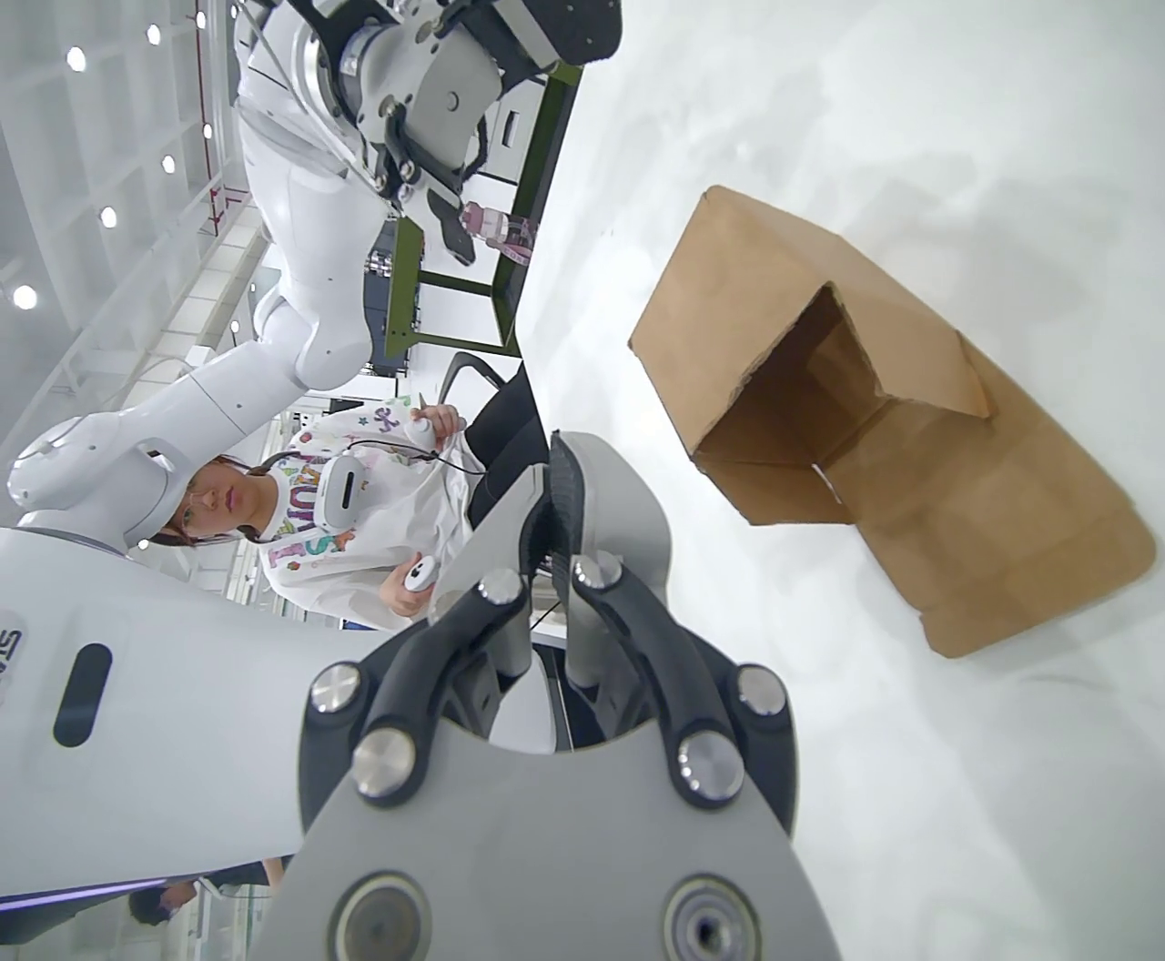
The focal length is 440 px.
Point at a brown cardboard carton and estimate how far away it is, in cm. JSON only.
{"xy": [806, 381], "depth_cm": 21.8}
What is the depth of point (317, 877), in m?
0.05
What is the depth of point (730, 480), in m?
0.18
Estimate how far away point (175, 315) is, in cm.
526.9
